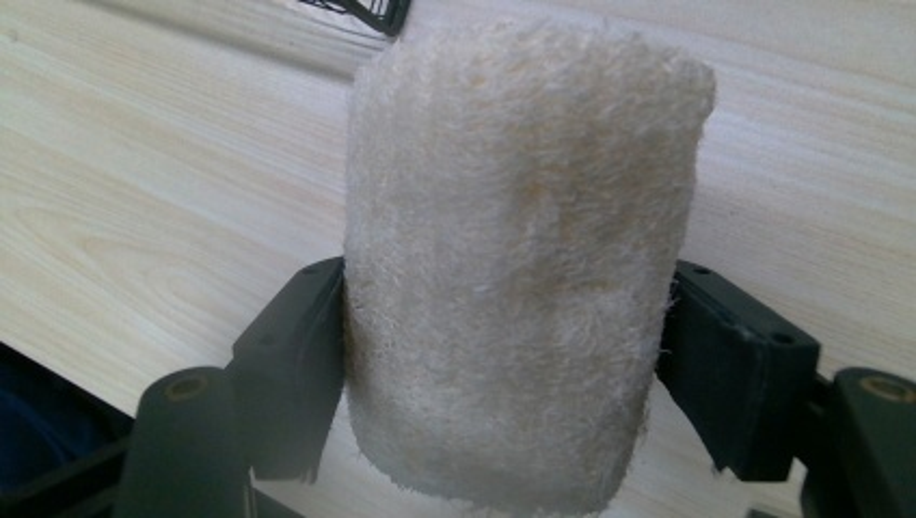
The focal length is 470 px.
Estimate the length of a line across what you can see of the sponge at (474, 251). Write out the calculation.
Real size: about 5.1 cm
Opposite edges: (348, 224), (667, 294)
Size in the image = sqrt((667 - 348)^2 + (294 - 224)^2) = 327 px
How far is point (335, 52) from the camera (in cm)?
17.5
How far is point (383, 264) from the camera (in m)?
0.07
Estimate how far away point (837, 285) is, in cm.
14.5
